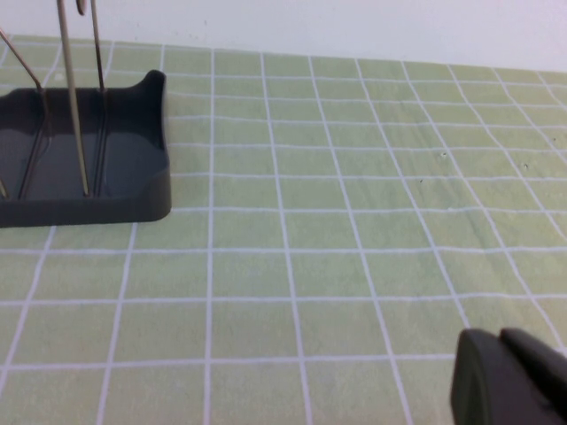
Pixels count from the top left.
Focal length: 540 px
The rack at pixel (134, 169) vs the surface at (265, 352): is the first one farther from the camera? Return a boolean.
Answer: True
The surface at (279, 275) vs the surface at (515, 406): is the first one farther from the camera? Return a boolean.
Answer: True
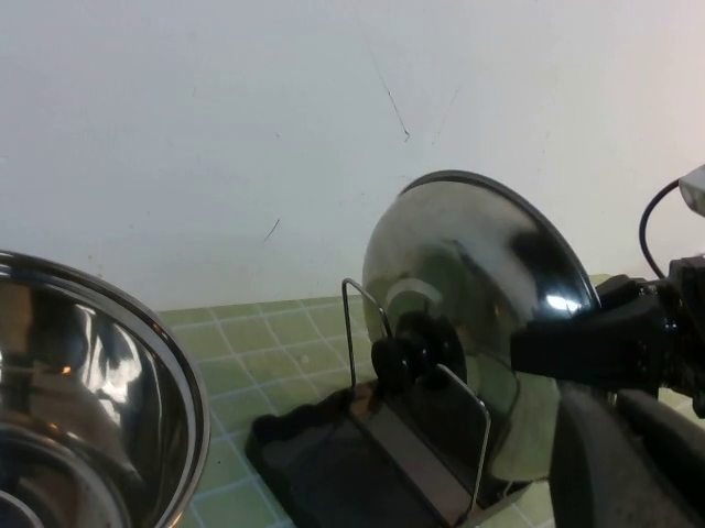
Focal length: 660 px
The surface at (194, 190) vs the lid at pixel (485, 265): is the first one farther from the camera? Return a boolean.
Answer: True
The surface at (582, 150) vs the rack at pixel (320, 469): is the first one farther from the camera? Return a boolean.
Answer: True
